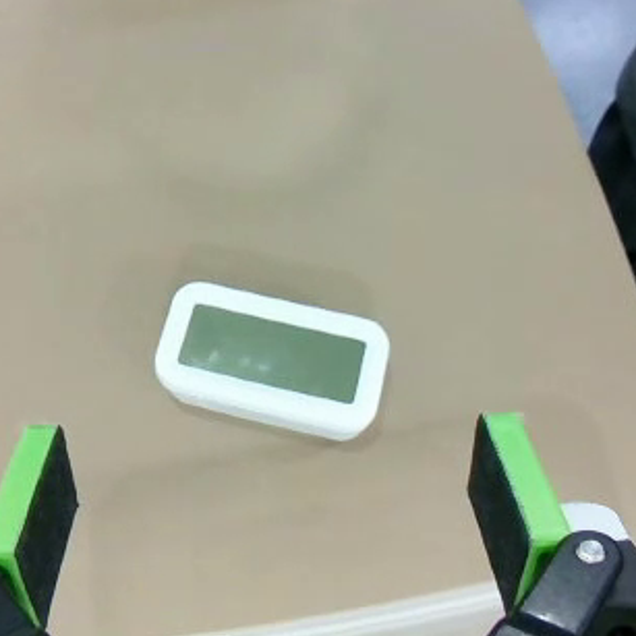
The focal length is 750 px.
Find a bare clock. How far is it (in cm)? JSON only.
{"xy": [274, 361], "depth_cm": 44.3}
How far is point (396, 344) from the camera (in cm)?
49.2
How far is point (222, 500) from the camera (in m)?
0.450
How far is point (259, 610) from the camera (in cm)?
41.7
